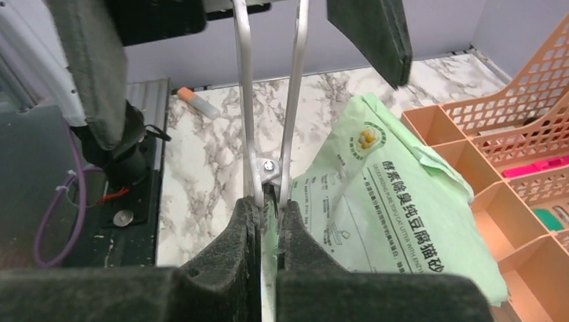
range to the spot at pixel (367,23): 12 centimeters.
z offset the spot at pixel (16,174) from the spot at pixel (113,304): 56 centimeters.
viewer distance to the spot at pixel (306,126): 65 centimeters.
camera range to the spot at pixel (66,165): 60 centimeters.
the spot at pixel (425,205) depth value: 31 centimeters.
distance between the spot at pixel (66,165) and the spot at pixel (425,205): 60 centimeters.
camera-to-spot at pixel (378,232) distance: 32 centimeters.
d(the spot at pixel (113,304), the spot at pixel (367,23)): 12 centimeters.
